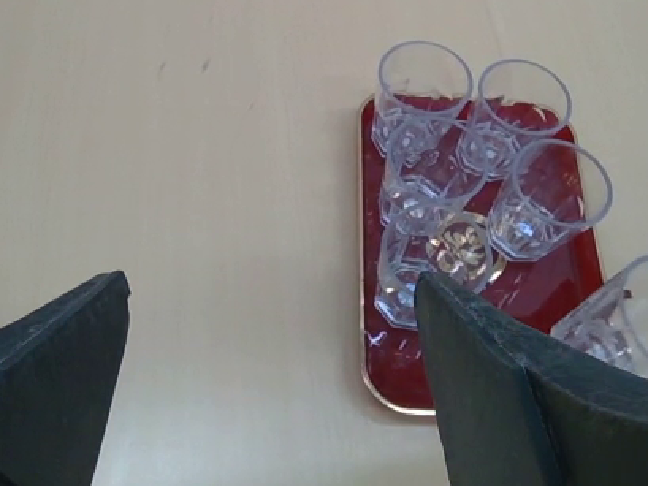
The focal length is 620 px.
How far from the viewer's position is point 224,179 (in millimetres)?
434

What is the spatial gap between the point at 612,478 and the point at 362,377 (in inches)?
12.95

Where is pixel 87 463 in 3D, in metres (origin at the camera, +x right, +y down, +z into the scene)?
(-0.046, 0.043, 0.121)

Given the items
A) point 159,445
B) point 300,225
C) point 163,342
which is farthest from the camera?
point 300,225

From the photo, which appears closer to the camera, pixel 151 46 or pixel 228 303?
pixel 228 303

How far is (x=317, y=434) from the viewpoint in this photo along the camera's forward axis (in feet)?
1.21

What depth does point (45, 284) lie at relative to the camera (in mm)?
386

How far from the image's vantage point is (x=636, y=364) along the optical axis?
403 millimetres

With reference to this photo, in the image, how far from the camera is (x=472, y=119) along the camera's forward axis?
461 mm

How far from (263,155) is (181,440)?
202mm

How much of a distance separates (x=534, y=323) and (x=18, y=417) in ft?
1.22

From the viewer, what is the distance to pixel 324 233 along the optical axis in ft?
1.40

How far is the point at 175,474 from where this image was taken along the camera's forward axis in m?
0.35

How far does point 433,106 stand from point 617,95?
16.5 cm

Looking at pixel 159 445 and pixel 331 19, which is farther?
pixel 331 19

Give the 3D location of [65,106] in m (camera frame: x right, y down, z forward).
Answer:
(-0.191, -0.101, 0.445)

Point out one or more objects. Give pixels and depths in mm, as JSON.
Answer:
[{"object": "tray", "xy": [393, 364], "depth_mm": 387}]

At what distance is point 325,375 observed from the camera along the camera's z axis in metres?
0.38
